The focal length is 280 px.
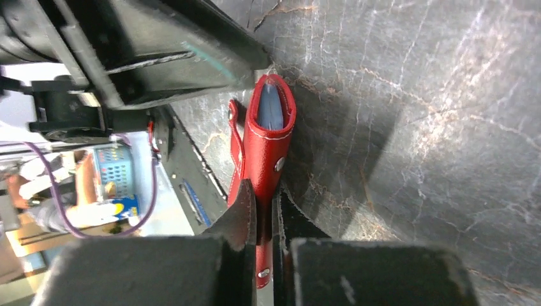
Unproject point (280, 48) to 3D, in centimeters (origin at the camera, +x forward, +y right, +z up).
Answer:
(16.5, 0.7, 6.3)

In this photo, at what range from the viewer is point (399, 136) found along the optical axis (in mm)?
111

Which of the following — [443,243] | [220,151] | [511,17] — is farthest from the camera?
[220,151]

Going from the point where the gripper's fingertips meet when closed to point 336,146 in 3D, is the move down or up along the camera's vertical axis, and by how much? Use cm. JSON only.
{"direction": "up", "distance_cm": 2.0}

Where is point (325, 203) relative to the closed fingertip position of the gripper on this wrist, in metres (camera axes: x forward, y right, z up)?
(0.004, 0.033, -0.011)

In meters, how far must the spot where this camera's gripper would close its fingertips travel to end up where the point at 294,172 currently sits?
0.03

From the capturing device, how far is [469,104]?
9.0cm

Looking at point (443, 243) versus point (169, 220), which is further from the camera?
point (169, 220)

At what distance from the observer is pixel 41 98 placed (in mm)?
341

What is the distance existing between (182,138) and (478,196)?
12.67 inches

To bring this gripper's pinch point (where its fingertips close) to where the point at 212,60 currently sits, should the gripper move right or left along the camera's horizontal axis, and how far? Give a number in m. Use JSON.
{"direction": "left", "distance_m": 0.029}

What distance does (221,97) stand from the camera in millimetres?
242

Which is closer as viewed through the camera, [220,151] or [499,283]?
[499,283]

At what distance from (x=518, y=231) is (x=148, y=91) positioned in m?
0.18

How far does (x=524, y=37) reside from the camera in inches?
3.01

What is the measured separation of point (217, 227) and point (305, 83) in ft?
0.32

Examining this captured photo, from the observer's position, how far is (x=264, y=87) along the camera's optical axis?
136mm

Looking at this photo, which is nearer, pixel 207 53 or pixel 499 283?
pixel 499 283

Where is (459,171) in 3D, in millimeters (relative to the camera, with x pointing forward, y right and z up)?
(95, 66, -6)

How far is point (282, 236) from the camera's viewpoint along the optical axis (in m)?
0.08

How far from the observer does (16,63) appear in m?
0.19

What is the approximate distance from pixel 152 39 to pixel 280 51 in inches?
2.82

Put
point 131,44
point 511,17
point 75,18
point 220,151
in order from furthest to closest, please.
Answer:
point 220,151 > point 131,44 > point 75,18 > point 511,17

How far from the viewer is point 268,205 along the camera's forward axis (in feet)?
0.35

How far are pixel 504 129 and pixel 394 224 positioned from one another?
55 millimetres

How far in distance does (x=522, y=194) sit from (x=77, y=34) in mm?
193

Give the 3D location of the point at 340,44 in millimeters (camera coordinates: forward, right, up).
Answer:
(129, 34, 51)
